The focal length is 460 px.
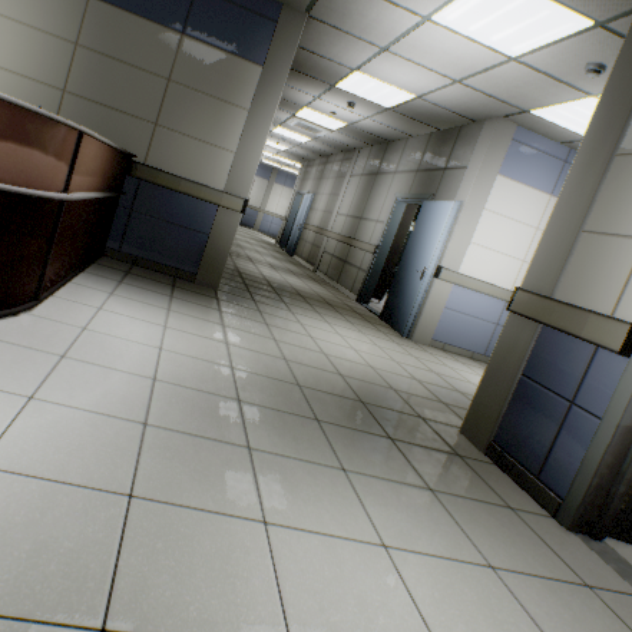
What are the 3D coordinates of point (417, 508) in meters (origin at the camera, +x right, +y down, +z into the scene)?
(0.46, 0.89, 2.32)

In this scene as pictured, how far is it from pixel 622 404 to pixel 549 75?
3722 millimetres

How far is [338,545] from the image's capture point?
1813mm

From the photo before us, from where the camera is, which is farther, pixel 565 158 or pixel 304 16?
pixel 565 158

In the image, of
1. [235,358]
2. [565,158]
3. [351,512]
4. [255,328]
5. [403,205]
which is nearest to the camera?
[351,512]

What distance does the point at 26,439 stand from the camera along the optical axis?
1639 mm

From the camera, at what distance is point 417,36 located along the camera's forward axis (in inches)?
184

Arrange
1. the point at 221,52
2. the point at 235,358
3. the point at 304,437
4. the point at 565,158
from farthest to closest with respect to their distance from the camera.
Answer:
the point at 565,158 → the point at 221,52 → the point at 235,358 → the point at 304,437

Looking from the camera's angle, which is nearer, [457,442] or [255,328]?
[457,442]

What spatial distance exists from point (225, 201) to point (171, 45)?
1.77m

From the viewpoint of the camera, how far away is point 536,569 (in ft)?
7.28

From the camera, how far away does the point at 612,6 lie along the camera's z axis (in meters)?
3.43

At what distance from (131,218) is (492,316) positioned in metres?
5.28

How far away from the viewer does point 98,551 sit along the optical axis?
4.37 ft

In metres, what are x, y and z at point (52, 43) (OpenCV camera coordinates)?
(-2.76, -2.86, 4.29)

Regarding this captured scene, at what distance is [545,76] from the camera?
4.80 m

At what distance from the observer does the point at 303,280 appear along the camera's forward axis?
31.0ft

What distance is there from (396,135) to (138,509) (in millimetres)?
8744

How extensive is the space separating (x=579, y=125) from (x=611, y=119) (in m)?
3.22

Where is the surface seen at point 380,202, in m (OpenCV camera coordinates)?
(1.26, -2.31, 9.27)

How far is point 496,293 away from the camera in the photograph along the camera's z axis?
7.01 metres

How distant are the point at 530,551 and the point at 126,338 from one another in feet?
8.12

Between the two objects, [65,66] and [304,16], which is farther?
[304,16]
